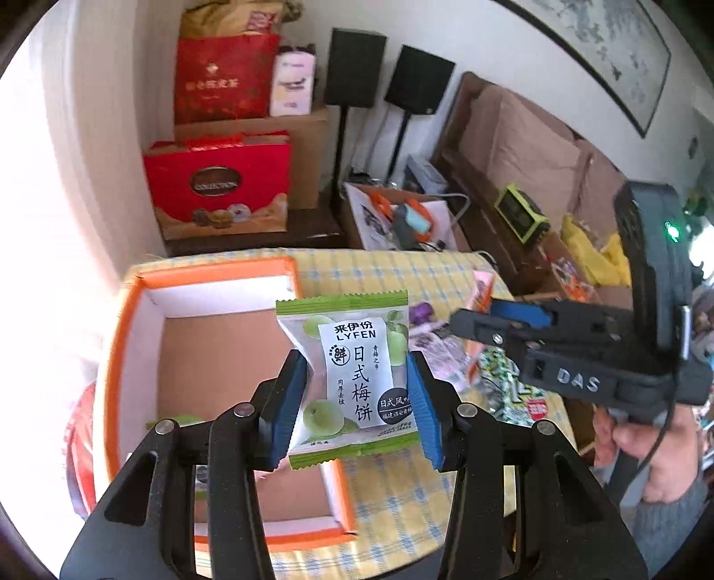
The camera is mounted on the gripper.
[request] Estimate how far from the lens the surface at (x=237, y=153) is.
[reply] Approx. 46.3 cm
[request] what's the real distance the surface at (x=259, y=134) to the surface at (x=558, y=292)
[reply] Approx. 87.5 cm
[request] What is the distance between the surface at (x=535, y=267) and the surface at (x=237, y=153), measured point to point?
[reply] Approx. 67.9 cm
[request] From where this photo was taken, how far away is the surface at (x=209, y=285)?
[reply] Approx. 25.3 cm
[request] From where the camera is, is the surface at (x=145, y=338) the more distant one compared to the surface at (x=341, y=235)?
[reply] No
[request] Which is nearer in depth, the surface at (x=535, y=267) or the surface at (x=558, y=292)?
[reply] The surface at (x=535, y=267)
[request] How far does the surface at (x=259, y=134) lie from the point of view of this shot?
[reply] Approx. 50.0 cm
